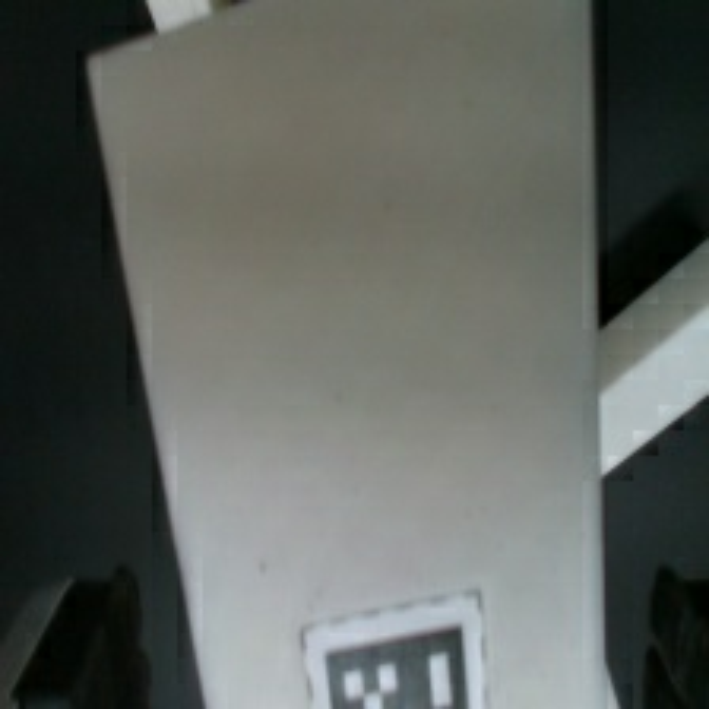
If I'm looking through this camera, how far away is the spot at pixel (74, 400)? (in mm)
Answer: 255 mm
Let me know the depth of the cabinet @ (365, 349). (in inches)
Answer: 2.5 in
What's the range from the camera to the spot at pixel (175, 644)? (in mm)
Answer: 280 mm
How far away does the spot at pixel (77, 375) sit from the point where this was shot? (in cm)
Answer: 25.2 cm
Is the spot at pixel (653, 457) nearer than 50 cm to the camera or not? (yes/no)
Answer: yes
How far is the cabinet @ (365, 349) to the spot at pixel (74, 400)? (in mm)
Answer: 242 mm
